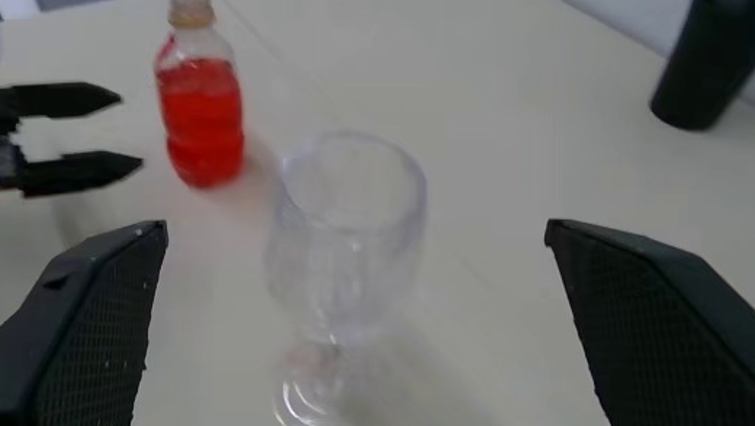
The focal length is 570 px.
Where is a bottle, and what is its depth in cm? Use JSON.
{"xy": [195, 71], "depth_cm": 39.0}
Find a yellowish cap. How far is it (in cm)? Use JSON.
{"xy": [192, 7], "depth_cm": 37.6}
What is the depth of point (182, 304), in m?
0.381
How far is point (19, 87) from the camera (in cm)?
38.3
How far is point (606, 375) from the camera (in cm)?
8.6
